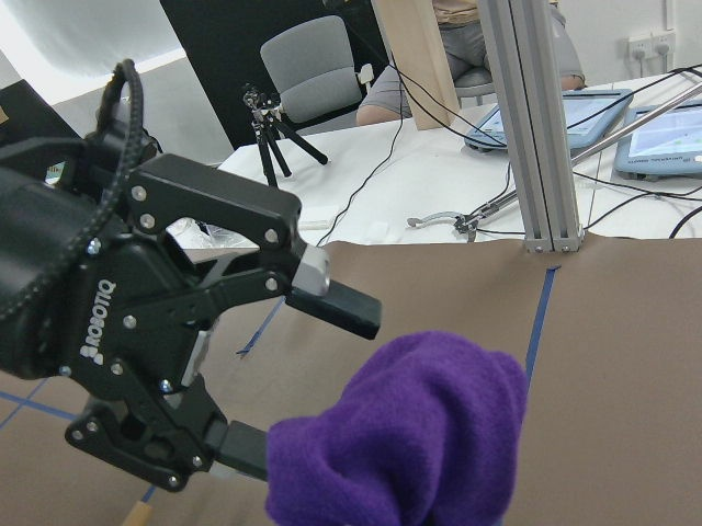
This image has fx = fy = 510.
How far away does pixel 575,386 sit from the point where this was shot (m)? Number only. 0.509
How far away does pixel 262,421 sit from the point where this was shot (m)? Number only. 0.629
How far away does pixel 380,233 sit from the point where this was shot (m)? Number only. 1.048
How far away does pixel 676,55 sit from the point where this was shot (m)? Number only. 2.172
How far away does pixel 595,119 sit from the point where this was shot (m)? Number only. 1.013
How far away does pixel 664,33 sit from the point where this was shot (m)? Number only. 2.133
